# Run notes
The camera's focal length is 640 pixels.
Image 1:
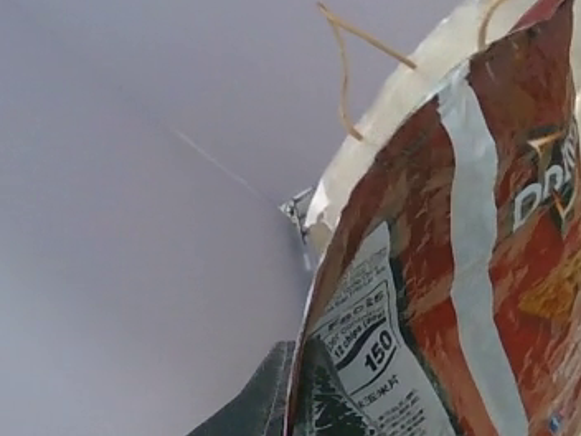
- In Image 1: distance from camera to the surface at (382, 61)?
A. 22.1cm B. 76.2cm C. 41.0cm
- B
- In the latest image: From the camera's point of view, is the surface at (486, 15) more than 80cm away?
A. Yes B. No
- B
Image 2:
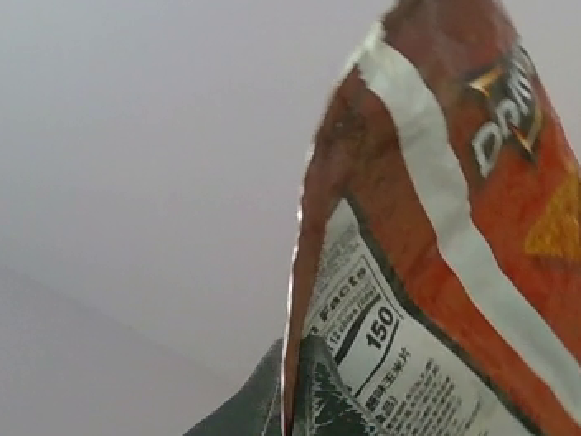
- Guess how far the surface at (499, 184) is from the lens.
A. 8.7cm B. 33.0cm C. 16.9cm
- C
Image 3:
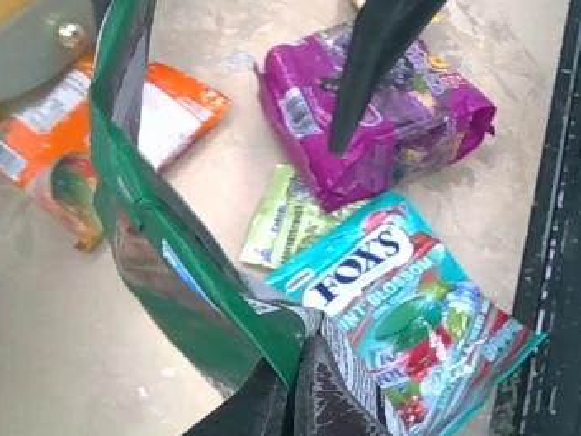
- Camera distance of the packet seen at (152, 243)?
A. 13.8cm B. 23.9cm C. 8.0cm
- A
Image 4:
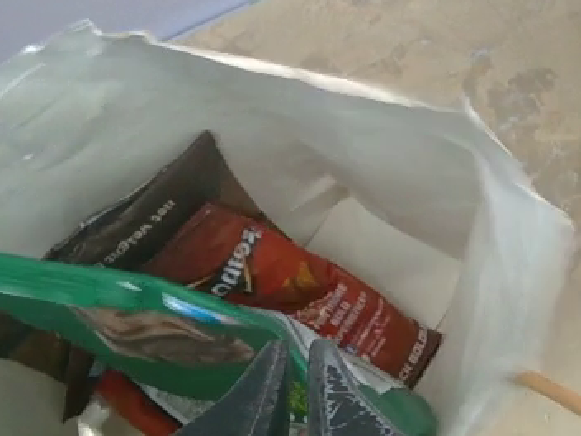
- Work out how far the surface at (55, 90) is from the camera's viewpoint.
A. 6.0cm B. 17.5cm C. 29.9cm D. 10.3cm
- C
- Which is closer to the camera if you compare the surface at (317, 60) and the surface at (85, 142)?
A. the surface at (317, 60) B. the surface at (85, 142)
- B
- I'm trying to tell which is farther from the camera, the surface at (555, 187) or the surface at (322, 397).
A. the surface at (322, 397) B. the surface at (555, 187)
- B
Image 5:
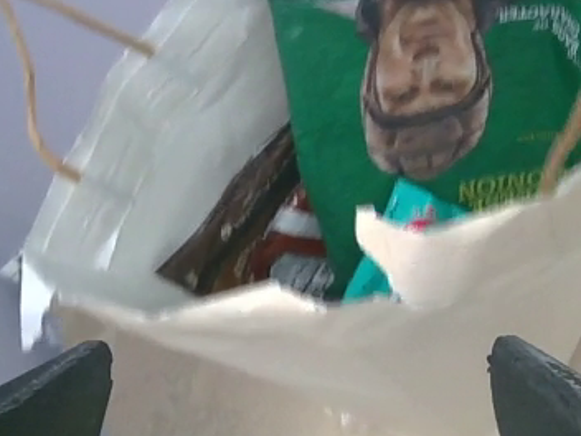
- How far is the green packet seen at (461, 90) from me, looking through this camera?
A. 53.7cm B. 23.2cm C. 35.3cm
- C
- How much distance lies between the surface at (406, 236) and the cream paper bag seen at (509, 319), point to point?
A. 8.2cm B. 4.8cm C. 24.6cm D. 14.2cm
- A
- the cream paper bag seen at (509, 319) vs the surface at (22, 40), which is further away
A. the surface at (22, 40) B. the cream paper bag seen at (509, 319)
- A
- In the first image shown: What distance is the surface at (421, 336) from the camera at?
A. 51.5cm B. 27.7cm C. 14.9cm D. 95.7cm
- C
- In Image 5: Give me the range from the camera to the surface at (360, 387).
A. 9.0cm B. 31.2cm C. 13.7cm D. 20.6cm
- B
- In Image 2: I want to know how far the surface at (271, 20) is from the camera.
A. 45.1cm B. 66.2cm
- A
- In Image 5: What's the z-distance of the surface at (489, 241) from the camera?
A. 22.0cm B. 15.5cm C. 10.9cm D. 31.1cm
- A
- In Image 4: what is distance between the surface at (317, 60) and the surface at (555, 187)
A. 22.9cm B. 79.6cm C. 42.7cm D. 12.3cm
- A
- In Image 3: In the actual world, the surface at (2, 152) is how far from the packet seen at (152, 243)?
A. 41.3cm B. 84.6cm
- A
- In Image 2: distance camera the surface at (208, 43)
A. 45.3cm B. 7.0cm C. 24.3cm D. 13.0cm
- A
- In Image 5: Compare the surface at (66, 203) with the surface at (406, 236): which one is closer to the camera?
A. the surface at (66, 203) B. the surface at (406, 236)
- B
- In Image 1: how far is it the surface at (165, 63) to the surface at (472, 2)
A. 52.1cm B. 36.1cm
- B
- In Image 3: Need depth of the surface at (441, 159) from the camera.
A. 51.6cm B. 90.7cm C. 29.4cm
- A
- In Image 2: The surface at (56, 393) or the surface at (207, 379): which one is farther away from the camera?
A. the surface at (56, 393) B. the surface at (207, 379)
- B
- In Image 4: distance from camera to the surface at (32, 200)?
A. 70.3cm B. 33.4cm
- B
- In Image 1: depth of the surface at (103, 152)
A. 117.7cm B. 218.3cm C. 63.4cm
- C
